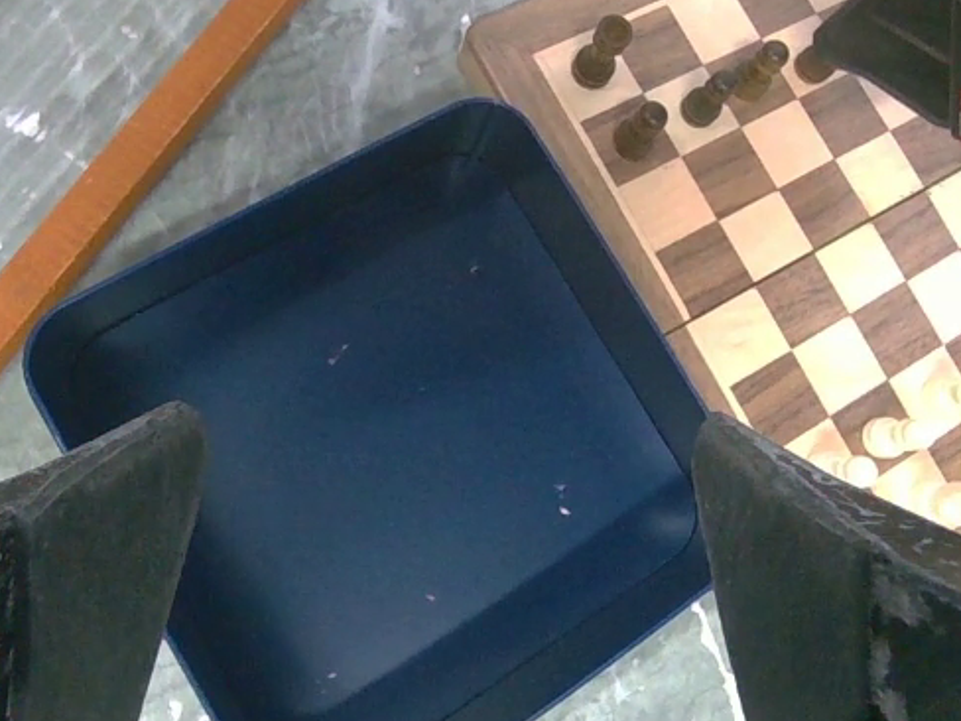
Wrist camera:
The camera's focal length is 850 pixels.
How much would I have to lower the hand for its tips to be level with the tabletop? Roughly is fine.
181mm
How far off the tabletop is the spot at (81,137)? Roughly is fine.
0mm
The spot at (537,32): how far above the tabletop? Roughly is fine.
24mm
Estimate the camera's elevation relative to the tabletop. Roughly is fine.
329mm
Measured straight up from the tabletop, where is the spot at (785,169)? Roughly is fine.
25mm
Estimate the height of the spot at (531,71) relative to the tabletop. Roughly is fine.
24mm
